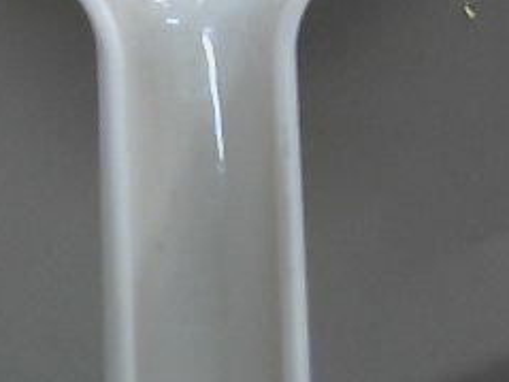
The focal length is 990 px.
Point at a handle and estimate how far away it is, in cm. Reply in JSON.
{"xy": [207, 348], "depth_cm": 15.8}
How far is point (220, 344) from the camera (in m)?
0.16
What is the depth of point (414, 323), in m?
0.26
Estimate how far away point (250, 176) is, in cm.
16.0
